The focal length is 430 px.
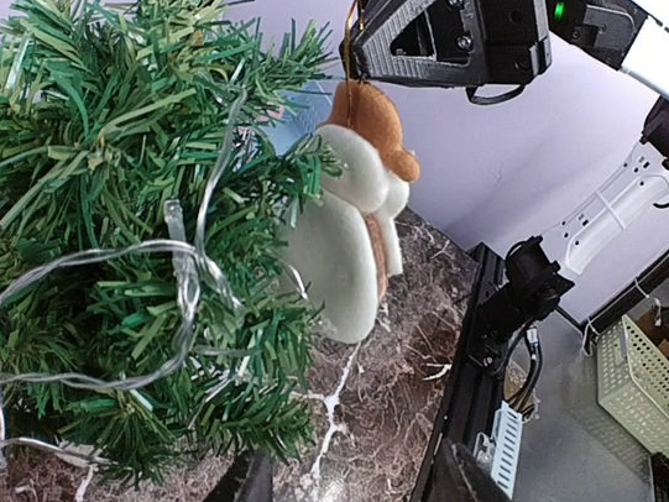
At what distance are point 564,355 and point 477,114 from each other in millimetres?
443

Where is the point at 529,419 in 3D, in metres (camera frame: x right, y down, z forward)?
(0.257, 0.225, 0.492)

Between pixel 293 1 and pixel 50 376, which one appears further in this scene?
pixel 293 1

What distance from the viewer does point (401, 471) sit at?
360 mm

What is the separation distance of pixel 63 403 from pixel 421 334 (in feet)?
1.484

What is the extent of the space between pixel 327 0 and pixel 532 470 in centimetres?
79.9

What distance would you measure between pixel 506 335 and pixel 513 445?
0.529ft

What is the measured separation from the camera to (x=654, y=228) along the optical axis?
2.014 ft

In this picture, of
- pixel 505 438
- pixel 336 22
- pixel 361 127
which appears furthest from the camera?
pixel 336 22

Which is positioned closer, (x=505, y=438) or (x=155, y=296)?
(x=155, y=296)

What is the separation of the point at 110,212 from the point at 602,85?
0.725 metres

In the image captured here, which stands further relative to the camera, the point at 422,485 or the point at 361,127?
the point at 422,485

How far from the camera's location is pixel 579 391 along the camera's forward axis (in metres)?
0.598

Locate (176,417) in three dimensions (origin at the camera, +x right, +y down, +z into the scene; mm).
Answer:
(-48, 51, 117)

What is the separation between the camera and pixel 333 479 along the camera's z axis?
32.4 cm

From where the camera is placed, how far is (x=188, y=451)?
284 mm

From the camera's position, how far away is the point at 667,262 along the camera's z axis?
611mm

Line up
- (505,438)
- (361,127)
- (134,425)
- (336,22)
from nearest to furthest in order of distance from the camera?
(134,425) → (361,127) → (505,438) → (336,22)

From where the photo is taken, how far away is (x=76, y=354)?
0.318ft

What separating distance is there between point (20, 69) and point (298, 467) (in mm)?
329

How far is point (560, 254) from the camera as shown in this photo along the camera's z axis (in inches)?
18.43

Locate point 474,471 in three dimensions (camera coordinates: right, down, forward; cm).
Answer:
(2.8, 4.5, 7.6)

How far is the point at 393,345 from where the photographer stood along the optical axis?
0.472 m
